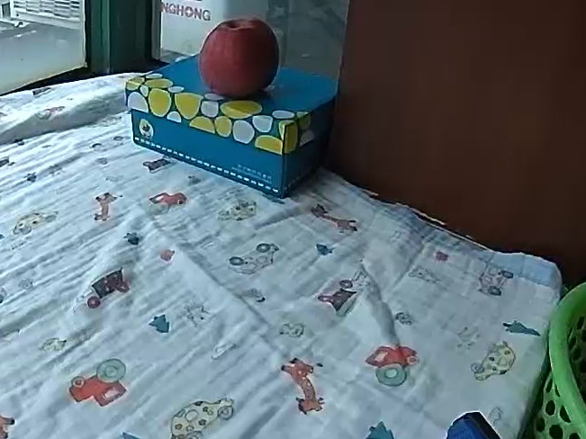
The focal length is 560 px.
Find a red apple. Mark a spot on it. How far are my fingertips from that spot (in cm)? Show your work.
Where the fingertips would meet: pixel (216, 408), depth ≈ 13.1 cm
Red apple: pixel (241, 48), depth ≈ 53.8 cm
Ahead = object depth - fingertip depth = 53.8 - 13.1 = 40.7 cm
Right of the fingertips ≈ 2.5 cm
Down from the fingertips ≈ -25.6 cm
Straight-line distance = sqrt(ahead^2 + right^2 + down^2) = sqrt(40.7^2 + 2.5^2 + (-25.6)^2) = 48.1 cm
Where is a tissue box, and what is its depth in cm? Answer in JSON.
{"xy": [265, 140], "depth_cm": 53.7}
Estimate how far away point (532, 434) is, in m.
0.352
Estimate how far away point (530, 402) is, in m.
0.346
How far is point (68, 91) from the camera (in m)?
0.761
